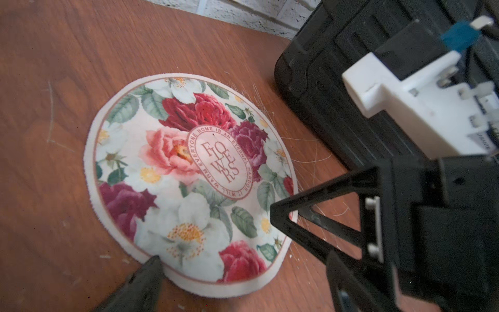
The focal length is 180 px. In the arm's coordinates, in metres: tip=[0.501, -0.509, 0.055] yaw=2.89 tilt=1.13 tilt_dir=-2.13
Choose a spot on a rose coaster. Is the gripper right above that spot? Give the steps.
Rose coaster: at (189, 171)
Spot straight below the gripper: (220, 262)
Offset right in the image ≈ -0.031 m
Offset up in the image ≈ 0.055 m
Image right, in the arm's axes = (cos(yaw), sin(yaw)) = (cos(2.89), sin(2.89)) = (-0.969, 0.249)
Image up, in the arm's axes = (-sin(yaw), cos(yaw)) = (-0.249, -0.969)
Move = offset right × image right + offset up × image up = -0.031 × (-0.969, 0.249) + 0.055 × (-0.249, -0.969) = (0.016, -0.061) m
New position = tip + move = (0.501, -0.509) + (0.016, -0.061) = (0.517, -0.570) m
Length of the move = √(0.016² + (-0.061)²) = 0.063 m
Lined up (within 0.02 m)? 0.063 ≥ 0.02, so no
